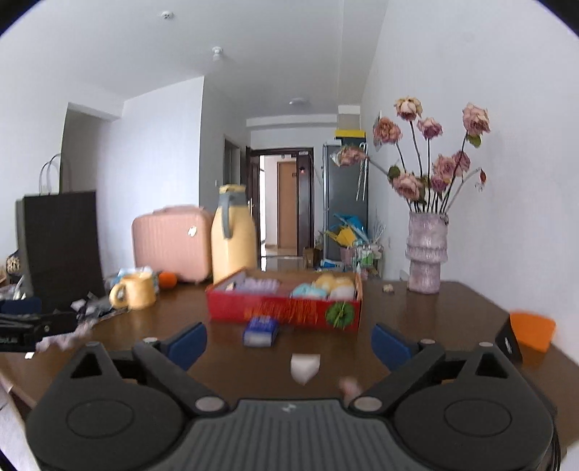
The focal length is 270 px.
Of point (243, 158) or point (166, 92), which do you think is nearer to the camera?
point (166, 92)

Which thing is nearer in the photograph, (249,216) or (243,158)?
(249,216)

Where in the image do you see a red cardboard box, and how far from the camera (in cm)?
[286,312], 53.5 cm

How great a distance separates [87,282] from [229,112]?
3.893 m

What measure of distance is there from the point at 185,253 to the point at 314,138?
15.089 ft

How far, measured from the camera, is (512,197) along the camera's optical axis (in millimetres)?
523

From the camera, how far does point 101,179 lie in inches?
121.09

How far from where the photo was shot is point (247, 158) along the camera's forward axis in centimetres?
452.3

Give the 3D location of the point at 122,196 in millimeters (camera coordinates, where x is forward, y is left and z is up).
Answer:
(3080, 2289, 863)

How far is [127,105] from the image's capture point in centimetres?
285.4

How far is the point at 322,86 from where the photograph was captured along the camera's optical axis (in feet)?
10.272

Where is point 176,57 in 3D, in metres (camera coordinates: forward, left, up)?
(2.140, 1.246, 2.216)

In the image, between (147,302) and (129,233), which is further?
(129,233)

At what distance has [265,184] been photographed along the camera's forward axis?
209.98 inches

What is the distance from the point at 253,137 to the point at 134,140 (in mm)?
2496

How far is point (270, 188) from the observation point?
533.7cm

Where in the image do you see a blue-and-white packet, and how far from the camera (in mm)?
[261, 332], 474 mm

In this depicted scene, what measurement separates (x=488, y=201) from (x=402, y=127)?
1161 mm

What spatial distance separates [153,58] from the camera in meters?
2.042
